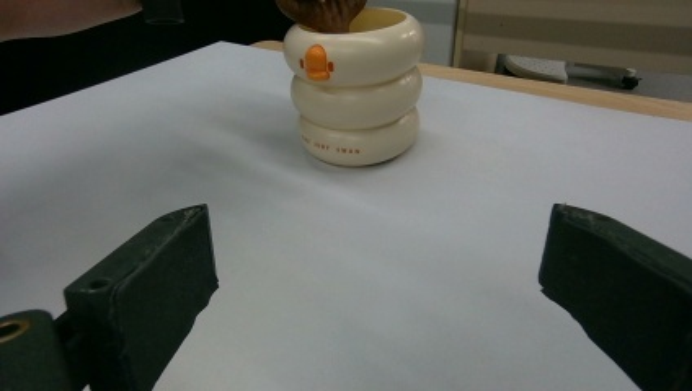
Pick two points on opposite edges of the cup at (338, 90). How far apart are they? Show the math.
Actual size ≈ 9.9 cm
Opposite edges: (291, 98), (421, 77)
Size in the image = √((421 − 291)² + (98 − 77)²) = 132 px
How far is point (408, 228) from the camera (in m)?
0.225
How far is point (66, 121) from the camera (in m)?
0.398
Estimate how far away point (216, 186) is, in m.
0.277
